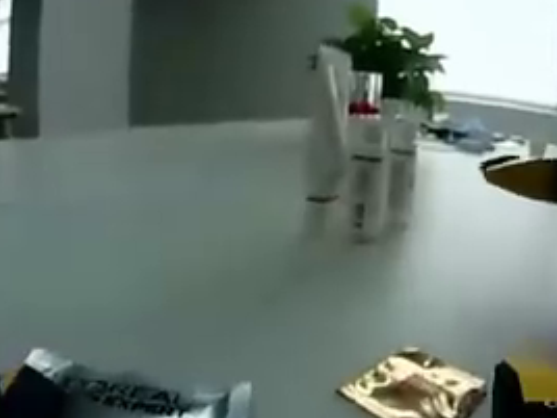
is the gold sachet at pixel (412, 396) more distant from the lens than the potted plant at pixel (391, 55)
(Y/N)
N
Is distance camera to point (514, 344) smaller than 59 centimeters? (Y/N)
Y
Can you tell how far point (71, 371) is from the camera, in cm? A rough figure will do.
20
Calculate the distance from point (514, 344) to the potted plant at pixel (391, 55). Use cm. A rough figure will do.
91
